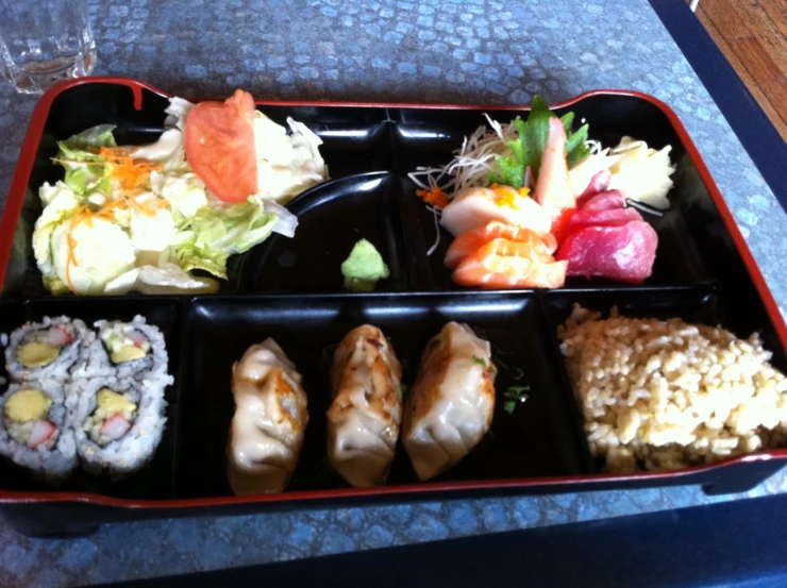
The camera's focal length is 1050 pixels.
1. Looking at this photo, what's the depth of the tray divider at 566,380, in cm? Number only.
46.9
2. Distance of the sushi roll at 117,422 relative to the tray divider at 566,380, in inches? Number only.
7.7
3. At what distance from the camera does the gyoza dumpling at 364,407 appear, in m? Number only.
0.441
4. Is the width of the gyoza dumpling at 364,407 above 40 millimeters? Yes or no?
no
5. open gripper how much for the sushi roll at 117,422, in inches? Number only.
1.6
